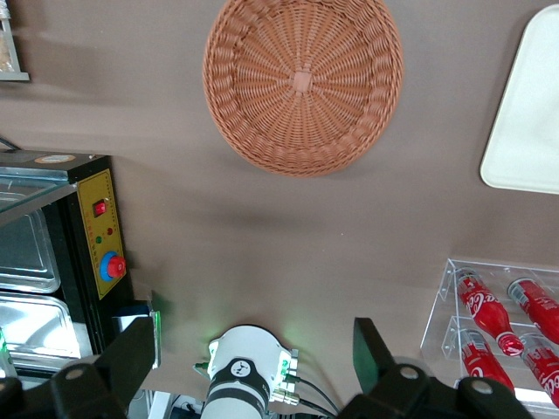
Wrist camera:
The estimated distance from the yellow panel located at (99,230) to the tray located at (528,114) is 745 millimeters.
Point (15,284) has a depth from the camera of 640 millimeters.
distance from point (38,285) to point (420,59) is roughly 775 millimeters
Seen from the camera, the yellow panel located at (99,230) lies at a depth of 607 millimeters.
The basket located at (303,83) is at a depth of 536 millimeters.
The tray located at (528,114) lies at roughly 529 millimeters from the camera.
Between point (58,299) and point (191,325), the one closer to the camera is point (58,299).
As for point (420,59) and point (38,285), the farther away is point (38,285).
